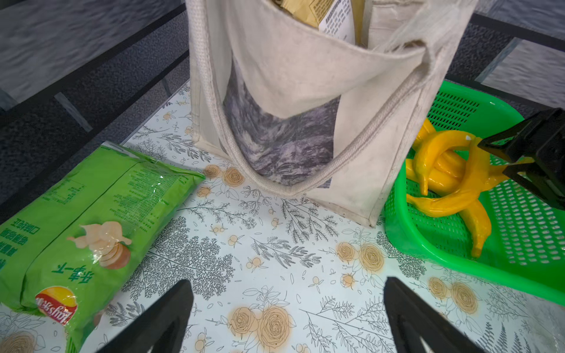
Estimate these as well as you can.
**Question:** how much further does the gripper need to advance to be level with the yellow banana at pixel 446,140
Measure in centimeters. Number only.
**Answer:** 29.0

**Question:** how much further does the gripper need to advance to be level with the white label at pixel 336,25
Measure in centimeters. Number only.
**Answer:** 19.2

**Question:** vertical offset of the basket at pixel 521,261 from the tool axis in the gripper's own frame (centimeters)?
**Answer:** down 16.3

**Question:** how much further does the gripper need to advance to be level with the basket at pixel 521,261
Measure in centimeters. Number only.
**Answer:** 15.4

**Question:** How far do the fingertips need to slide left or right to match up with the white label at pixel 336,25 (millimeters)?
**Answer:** right 54

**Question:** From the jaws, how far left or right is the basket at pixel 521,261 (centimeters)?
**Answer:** right 36.4

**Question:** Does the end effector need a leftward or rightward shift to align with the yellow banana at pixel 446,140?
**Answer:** right

